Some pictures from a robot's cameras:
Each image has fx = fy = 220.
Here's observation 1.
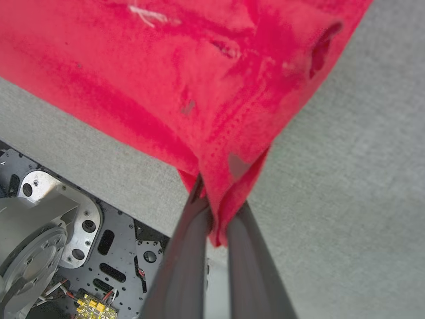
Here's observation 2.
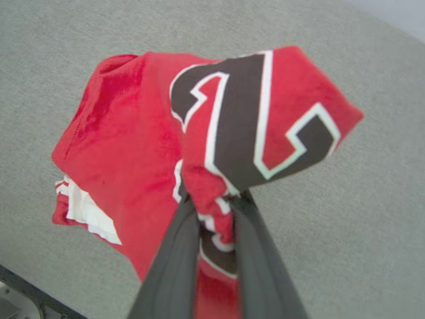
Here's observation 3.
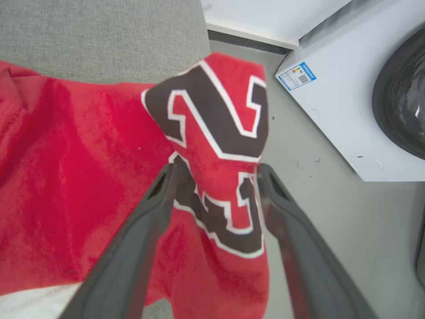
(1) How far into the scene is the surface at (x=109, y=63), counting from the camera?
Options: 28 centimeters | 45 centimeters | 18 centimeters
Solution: 18 centimeters
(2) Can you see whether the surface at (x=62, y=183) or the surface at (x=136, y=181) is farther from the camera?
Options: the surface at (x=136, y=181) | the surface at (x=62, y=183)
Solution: the surface at (x=136, y=181)
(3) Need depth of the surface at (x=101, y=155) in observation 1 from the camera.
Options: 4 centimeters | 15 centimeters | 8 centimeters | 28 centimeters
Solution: 15 centimeters
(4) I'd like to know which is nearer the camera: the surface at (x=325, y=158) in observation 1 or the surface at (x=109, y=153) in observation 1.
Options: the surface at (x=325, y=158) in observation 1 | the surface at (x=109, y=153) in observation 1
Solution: the surface at (x=325, y=158) in observation 1
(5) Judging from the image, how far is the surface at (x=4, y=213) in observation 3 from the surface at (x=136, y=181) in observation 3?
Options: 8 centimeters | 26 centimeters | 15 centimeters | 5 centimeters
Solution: 8 centimeters
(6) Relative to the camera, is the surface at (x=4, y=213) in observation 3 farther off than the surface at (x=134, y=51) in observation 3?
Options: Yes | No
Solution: No
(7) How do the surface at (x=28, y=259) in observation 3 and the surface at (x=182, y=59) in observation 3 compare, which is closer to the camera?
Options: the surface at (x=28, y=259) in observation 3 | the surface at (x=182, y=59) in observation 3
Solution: the surface at (x=28, y=259) in observation 3
